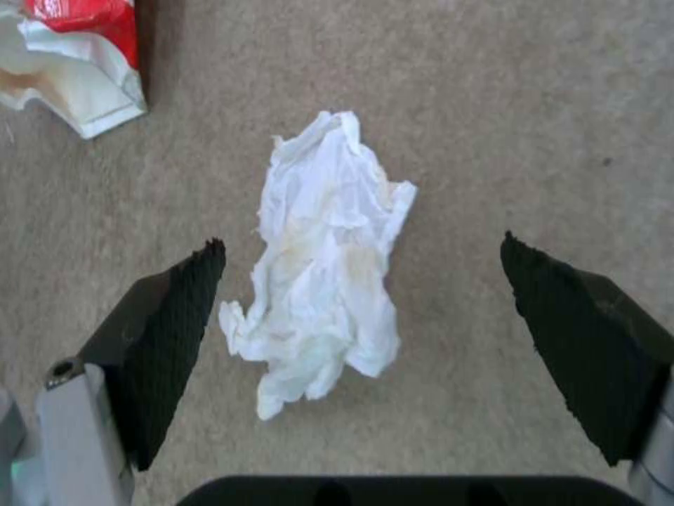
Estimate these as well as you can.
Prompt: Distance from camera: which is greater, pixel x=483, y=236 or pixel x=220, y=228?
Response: pixel x=220, y=228

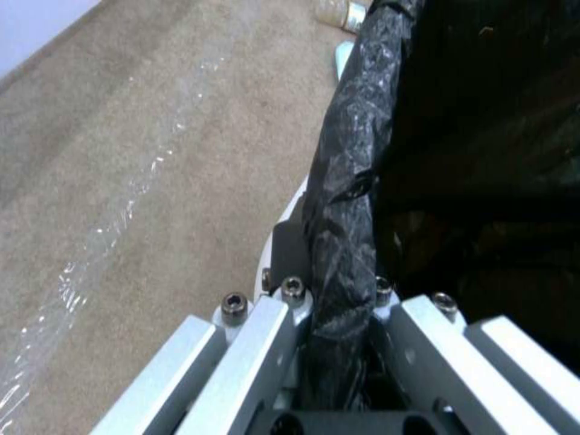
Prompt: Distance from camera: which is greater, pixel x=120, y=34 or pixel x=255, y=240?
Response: pixel x=120, y=34

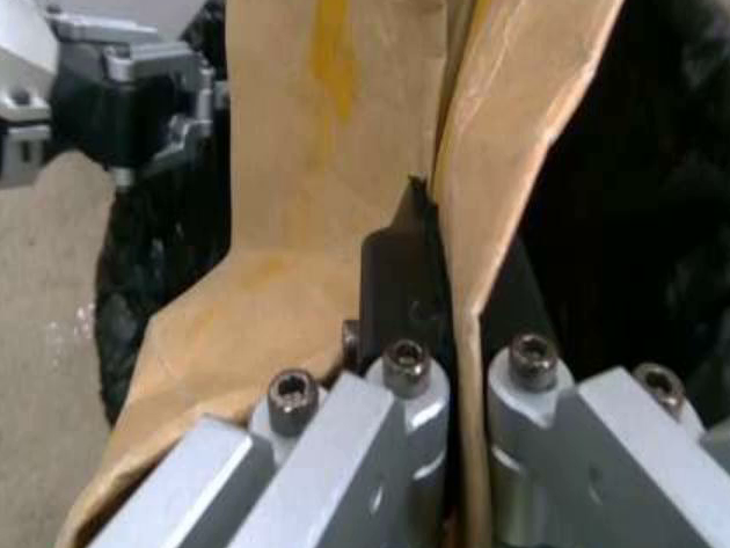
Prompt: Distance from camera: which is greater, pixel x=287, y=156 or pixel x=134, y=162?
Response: pixel x=134, y=162

